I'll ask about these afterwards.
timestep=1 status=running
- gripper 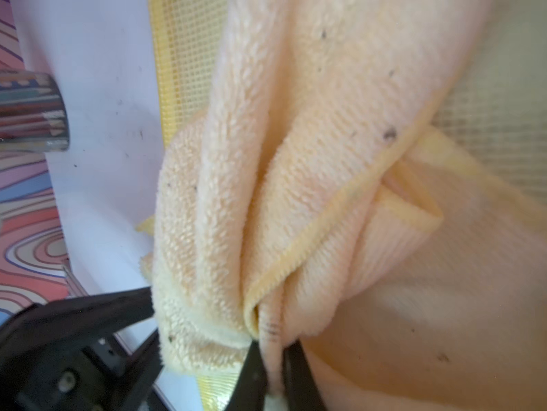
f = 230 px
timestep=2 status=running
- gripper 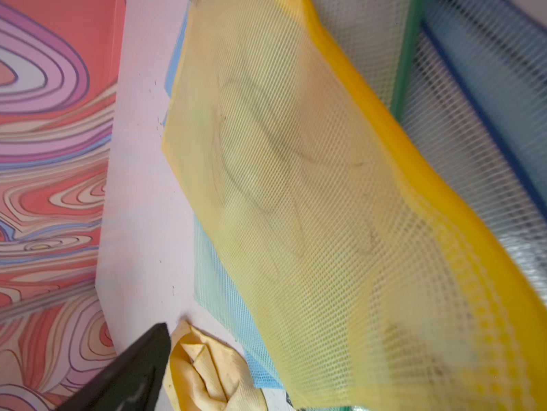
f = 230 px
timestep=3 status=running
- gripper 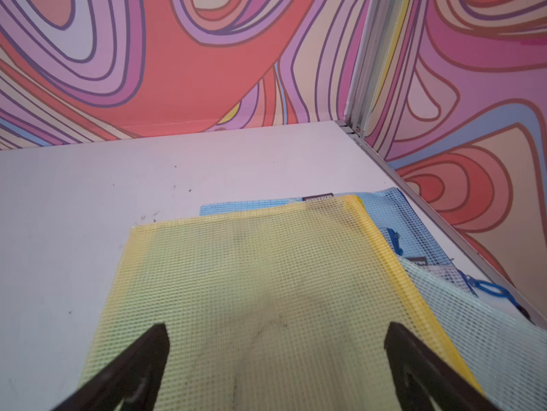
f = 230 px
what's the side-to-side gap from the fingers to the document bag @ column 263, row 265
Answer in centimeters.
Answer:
Left: 2.1 centimeters.
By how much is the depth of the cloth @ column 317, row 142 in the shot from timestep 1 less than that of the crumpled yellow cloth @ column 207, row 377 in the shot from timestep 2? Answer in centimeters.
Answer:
26.3 centimeters.
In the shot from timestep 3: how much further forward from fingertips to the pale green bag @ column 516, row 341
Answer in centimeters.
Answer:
4.6 centimeters.
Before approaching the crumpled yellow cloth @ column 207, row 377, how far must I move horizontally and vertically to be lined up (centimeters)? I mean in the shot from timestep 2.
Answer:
Left: 10.7 centimeters; down: 25.5 centimeters.
